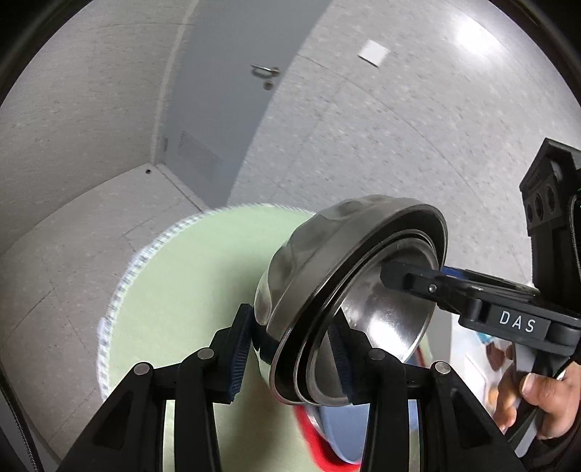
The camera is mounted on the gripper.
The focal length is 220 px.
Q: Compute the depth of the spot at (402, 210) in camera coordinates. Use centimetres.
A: 9.4 cm
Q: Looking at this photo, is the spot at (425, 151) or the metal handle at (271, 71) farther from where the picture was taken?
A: the metal handle at (271, 71)
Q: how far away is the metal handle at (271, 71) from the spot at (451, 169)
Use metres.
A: 0.978 m
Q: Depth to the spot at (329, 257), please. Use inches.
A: 3.4 in
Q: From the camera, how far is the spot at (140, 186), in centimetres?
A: 137.4 cm
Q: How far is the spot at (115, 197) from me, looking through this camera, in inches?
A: 48.0 in
